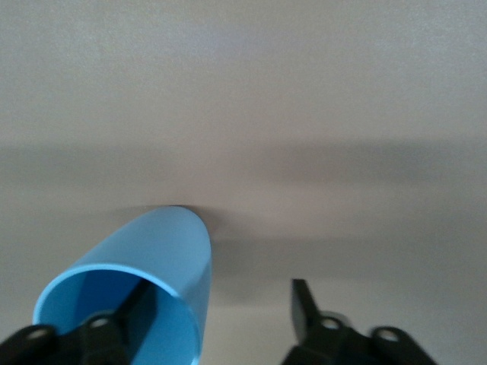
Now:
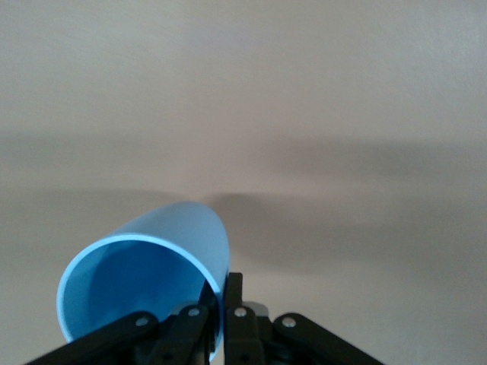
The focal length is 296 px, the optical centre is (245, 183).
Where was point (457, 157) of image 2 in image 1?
[449, 120]
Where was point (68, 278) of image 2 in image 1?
moved
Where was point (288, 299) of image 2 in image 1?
[252, 307]
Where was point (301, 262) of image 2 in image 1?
[264, 261]
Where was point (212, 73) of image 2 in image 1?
[132, 24]
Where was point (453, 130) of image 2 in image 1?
[442, 86]
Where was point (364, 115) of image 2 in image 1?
[328, 70]
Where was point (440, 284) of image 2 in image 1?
[436, 283]
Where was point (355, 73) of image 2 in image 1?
[312, 16]
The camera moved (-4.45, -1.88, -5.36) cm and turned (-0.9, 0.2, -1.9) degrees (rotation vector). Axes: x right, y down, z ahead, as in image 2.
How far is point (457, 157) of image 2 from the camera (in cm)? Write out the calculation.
In image 1: (449, 120)
Lens distortion: small
With the camera's turn undone = (449, 120) rotated by (0.9, -0.2, 1.9) degrees = (450, 122)
Shift in y = 122 - 157 = -35 px
Pixels from centre = 122 - 183 = -61 px
Depth = (focal length * move down - pixels from centre * move ahead) / shift = (296 * (-1.88) - (-61) * (-5.36)) / (-35) = (-556.48 - 326.96) / (-35) = -883.44 / (-35) = 25.2 cm
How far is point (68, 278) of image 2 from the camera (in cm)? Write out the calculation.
In image 1: it moved, so can't triangulate
Depth ≈ 13.3 cm
